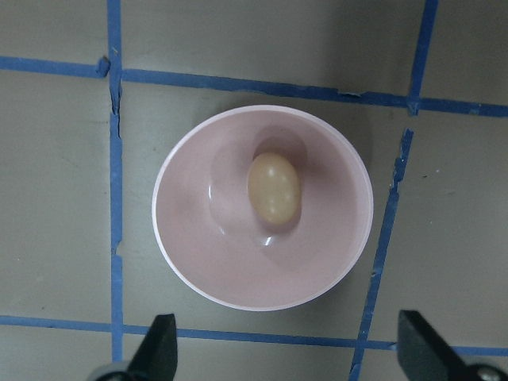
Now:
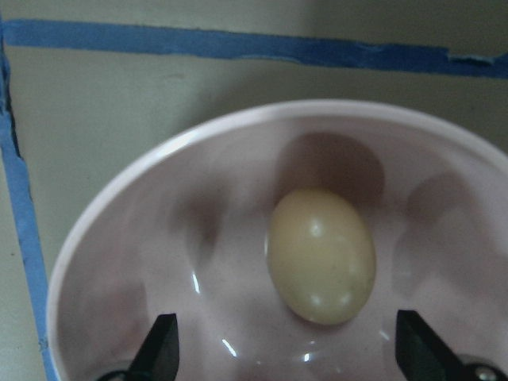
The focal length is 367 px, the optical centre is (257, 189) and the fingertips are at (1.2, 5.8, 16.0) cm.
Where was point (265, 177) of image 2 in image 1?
[248, 149]
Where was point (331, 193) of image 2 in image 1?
[280, 155]
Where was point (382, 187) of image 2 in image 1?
[308, 157]
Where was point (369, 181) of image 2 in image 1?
[301, 153]
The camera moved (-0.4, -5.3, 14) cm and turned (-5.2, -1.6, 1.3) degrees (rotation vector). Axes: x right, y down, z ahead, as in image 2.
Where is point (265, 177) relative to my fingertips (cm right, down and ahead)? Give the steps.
Same point in image 1: (248, 149)
Lens distortion: small
With the camera's turn undone = (248, 149) rotated by (5.2, 1.6, -1.3) degrees = (257, 115)
Disparity in y = 115 - 177 = -62 px
Pixels from centre = 115 - 189 = -74 px
Depth = (focal length * move down - pixels from centre * move ahead) / disparity = (367 * (-5.3) - (-74) * 14) / (-62) = (-1945.1 - (-1036)) / (-62) = -909.1 / (-62) = 14.7 cm
Right of the camera = (x - centre x) * depth / focal length = (265 - 257) * 14.7 / 367 = 0.3 cm
Down from the camera = (y - centre y) * depth / focal length = (177 - 189) * 14.7 / 367 = -0.5 cm
Offset = (right, down, depth) - fingertips = (0.3, -0.5, 14.7) - (1.2, 5.8, 16.0) = (-0.9, -6.3, -1.3) cm
Between the fingers? no
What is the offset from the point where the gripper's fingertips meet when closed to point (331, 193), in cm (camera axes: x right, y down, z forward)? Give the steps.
Same point in image 1: (280, 155)
Lens distortion: small
With the camera's turn undone = (280, 155) rotated by (5.2, 1.6, -1.3) degrees = (290, 120)
Disparity in y = 120 - 193 = -73 px
Pixels from centre = 120 - 189 = -69 px
Depth = (focal length * move down - pixels from centre * move ahead) / disparity = (367 * (-5.3) - (-69) * 14) / (-73) = (-1945.1 - (-966)) / (-73) = -979.1 / (-73) = 13.4 cm
Right of the camera = (x - centre x) * depth / focal length = (331 - 257) * 13.4 / 367 = 2.7 cm
Down from the camera = (y - centre y) * depth / focal length = (193 - 189) * 13.4 / 367 = 0.1 cm
Offset = (right, down, depth) - fingertips = (2.7, 0.1, 13.4) - (1.2, 5.8, 16.0) = (1.5, -5.7, -2.6) cm
Between the fingers? no
